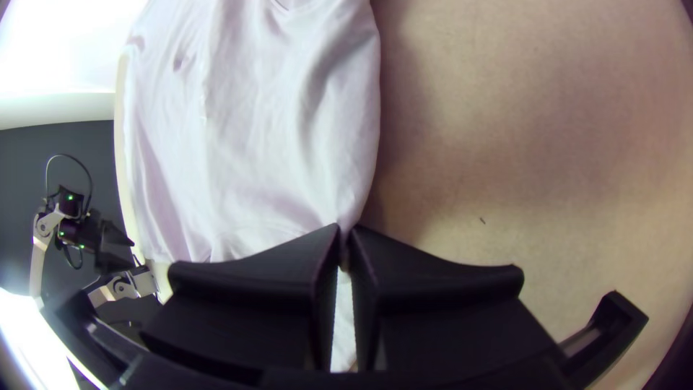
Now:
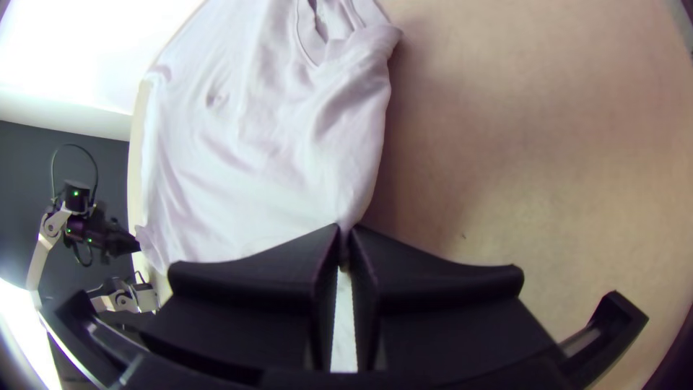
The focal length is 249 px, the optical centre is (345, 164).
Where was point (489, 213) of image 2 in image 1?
[516, 192]
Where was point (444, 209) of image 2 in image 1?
[458, 185]
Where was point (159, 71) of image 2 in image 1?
[133, 42]
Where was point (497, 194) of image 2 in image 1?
[527, 167]
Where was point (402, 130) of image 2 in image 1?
[400, 78]
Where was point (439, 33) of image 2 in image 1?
out of view
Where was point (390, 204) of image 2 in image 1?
[386, 176]
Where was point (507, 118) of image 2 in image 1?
[539, 67]
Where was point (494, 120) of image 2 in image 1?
[522, 68]
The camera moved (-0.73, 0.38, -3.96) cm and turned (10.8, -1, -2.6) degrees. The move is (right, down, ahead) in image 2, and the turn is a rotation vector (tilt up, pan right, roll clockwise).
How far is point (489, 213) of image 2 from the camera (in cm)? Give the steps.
Same point in image 1: (516, 192)
Lens distortion: too large to triangulate
Depth ≈ 12.4 cm
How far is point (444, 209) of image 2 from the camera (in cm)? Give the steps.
Same point in image 1: (458, 185)
Lens distortion: too large to triangulate
Depth ≈ 13.8 cm
